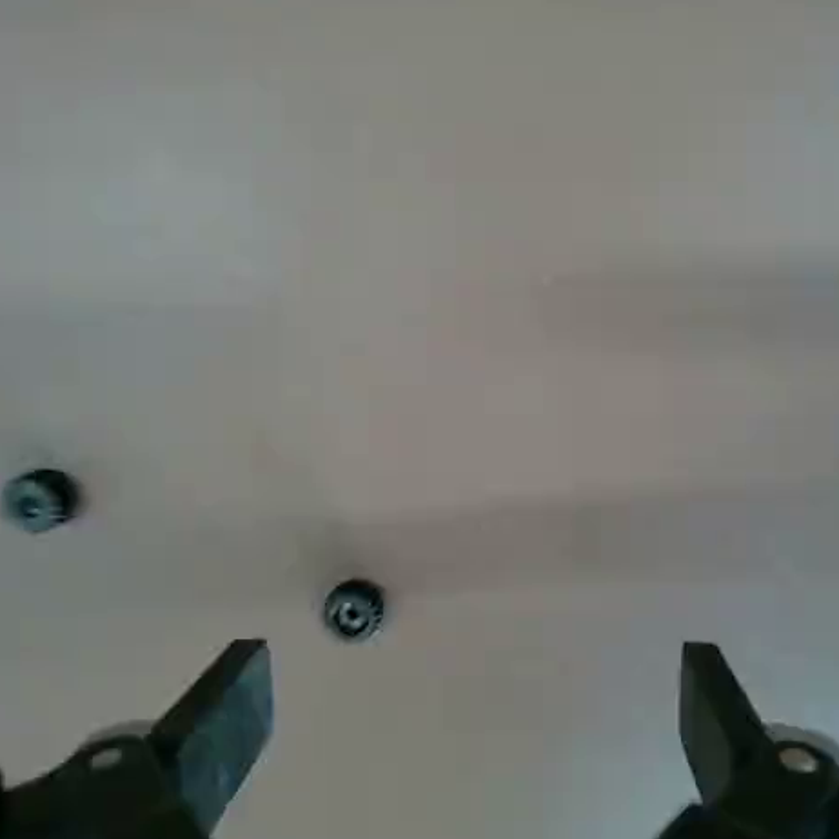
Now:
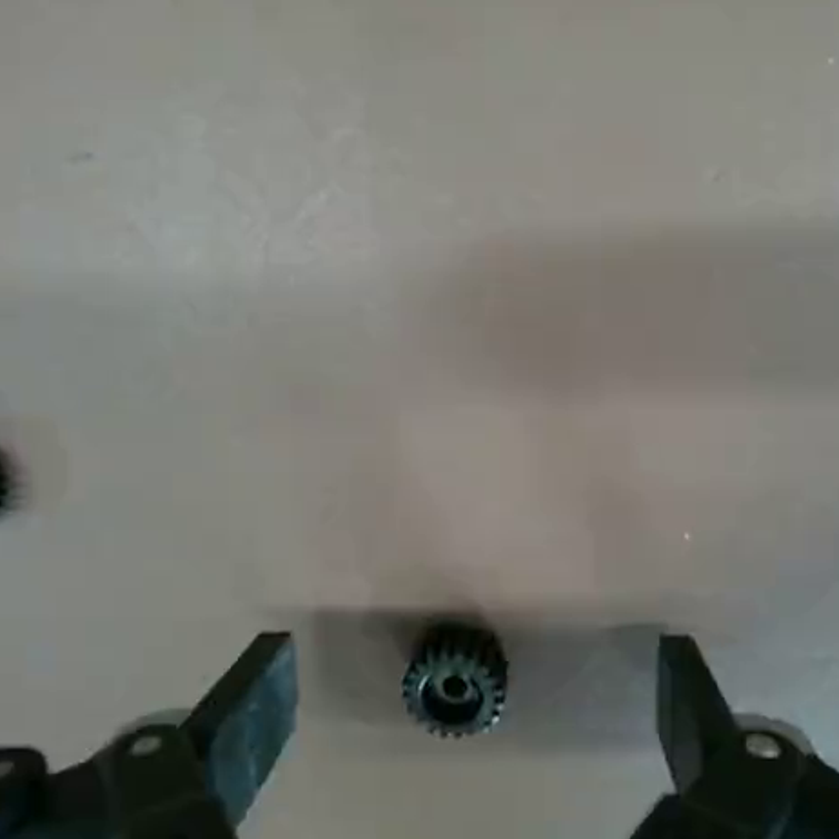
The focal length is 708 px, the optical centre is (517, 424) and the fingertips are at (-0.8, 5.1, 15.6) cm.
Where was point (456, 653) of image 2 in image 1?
[353, 594]
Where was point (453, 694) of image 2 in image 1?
[350, 619]
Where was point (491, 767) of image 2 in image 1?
[378, 660]
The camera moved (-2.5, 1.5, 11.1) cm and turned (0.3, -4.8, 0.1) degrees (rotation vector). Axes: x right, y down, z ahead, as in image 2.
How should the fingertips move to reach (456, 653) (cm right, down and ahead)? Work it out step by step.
In image 1: (353, 594)
Lens distortion: small
With the camera's turn undone = (353, 594) rotated by (-0.3, 4.8, -0.1) degrees = (415, 595)
Disparity in y = 595 - 653 = -58 px
Pixels from centre = 595 - 424 = 171 px
Depth = (focal length * move down - pixels from centre * move ahead) / disparity = (708 * 1.5 - 171 * 11.1) / (-58) = (1062 - 1898.1) / (-58) = -836.1 / (-58) = 14.4 cm
Right of the camera = (x - centre x) * depth / focal length = (456 - 517) * 14.4 / 708 = -1.2 cm
Down from the camera = (y - centre y) * depth / focal length = (653 - 424) * 14.4 / 708 = 4.7 cm
Offset = (right, down, depth) - fingertips = (-1.2, 4.7, 14.4) - (-0.8, 5.1, 15.6) = (-0.4, -0.4, -1.2) cm
Would the fingertips close on that exact spot? yes
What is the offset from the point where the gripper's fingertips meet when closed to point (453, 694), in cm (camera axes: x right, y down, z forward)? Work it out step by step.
In image 1: (350, 619)
Lens distortion: small
With the camera's turn undone = (350, 619) rotated by (-0.3, 4.8, -0.1) degrees = (412, 620)
Disparity in y = 620 - 694 = -74 px
Pixels from centre = 620 - 424 = 196 px
Depth = (focal length * move down - pixels from centre * move ahead) / disparity = (708 * 1.5 - 196 * 11.1) / (-74) = (1062 - 2175.6) / (-74) = -1113.6 / (-74) = 15.0 cm
Right of the camera = (x - centre x) * depth / focal length = (453 - 517) * 15.0 / 708 = -1.4 cm
Down from the camera = (y - centre y) * depth / focal length = (694 - 424) * 15.0 / 708 = 5.7 cm
Offset = (right, down, depth) - fingertips = (-1.4, 5.7, 15.0) - (-0.8, 5.1, 15.6) = (-0.6, 0.6, -0.6) cm
Would the fingertips close on that exact spot? yes
